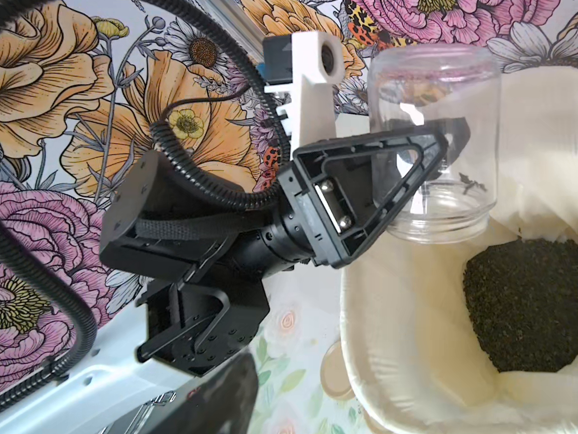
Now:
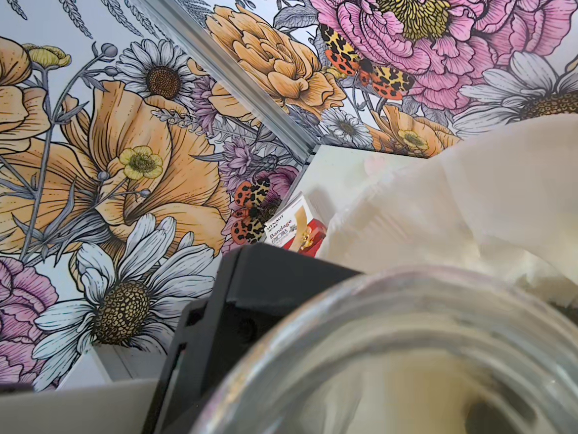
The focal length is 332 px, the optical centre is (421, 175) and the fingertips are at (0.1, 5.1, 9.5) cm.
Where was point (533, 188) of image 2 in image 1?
[521, 128]
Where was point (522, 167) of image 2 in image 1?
[512, 110]
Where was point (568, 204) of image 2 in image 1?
[551, 144]
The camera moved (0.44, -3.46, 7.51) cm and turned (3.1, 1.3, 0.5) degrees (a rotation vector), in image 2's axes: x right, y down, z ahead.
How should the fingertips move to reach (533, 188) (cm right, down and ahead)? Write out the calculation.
In image 1: (521, 128)
Lens distortion: small, but non-square pixels can throw off triangulation
Depth by eye: about 24.8 cm
Right of the camera = (x - centre x) * depth / focal length = (533 - 421) * 24.8 / 332 = 8.4 cm
Down from the camera = (y - centre y) * depth / focal length = (188 - 175) * 24.8 / 332 = 1.0 cm
Offset = (right, down, depth) - fingertips = (8.4, 1.0, 24.8) - (0.1, 5.1, 9.5) = (8.3, -4.1, 15.3) cm
If I closed now, would that point be between the fingertips? no
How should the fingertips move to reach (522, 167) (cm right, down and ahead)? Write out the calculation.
In image 1: (512, 110)
Lens distortion: small, but non-square pixels can throw off triangulation
Depth by eye: about 23.9 cm
Right of the camera = (x - centre x) * depth / focal length = (522 - 421) * 23.9 / 332 = 7.3 cm
Down from the camera = (y - centre y) * depth / focal length = (167 - 175) * 23.9 / 332 = -0.6 cm
Offset = (right, down, depth) - fingertips = (7.3, -0.6, 23.9) - (0.1, 5.1, 9.5) = (7.2, -5.7, 14.4) cm
If I closed now, would that point be between the fingertips? no
